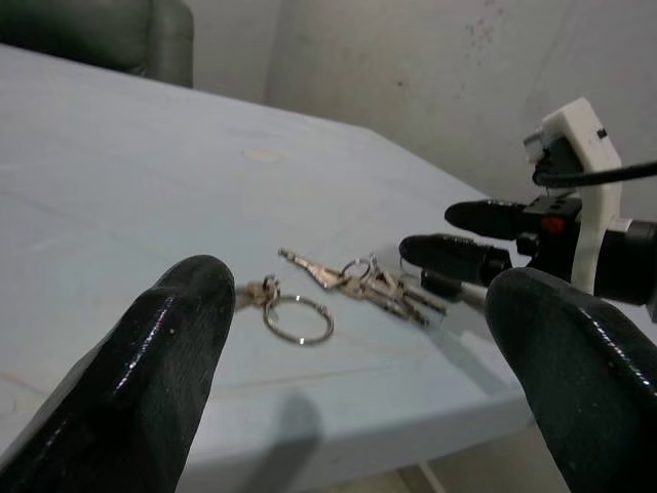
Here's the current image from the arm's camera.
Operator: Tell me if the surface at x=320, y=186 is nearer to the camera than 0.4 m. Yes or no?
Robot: No
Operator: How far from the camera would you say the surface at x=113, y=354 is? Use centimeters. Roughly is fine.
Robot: 6 cm
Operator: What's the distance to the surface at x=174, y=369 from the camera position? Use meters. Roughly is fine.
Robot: 0.07 m
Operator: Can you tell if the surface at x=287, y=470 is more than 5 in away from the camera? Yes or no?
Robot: Yes
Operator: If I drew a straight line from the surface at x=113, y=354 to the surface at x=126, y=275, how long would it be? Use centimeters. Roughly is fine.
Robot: 19 cm
